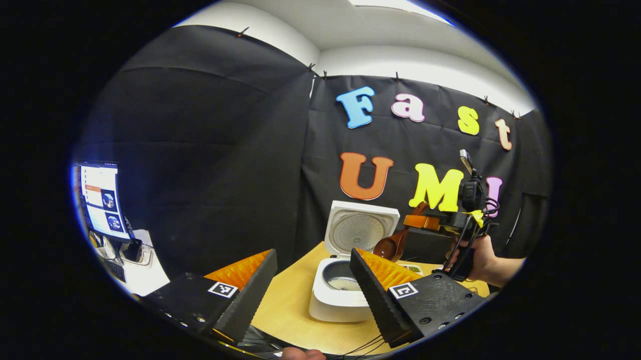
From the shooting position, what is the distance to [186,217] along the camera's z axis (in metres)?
0.45

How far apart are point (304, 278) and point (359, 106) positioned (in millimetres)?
1091

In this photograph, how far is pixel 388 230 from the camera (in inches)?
18.17

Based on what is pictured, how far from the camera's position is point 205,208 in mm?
527

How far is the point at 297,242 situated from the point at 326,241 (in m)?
0.59

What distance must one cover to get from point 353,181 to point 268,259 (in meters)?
0.83

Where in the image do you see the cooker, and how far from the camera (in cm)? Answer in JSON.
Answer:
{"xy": [340, 295], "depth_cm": 28.0}

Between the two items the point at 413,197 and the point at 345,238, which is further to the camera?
the point at 413,197

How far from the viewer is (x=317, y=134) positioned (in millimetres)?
967

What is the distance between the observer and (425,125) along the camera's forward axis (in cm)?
75.0

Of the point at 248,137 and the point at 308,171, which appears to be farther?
the point at 308,171

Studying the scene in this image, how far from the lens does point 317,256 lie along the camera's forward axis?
69.3 cm

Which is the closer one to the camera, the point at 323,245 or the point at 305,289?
the point at 305,289

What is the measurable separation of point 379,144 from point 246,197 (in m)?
0.79

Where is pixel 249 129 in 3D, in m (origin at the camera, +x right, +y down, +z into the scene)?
(-0.326, -0.274, 0.650)

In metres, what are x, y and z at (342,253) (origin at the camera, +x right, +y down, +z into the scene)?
(0.078, 0.291, 0.510)

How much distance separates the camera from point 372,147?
0.89 metres

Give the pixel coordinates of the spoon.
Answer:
[388, 246]

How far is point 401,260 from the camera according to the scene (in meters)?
0.75
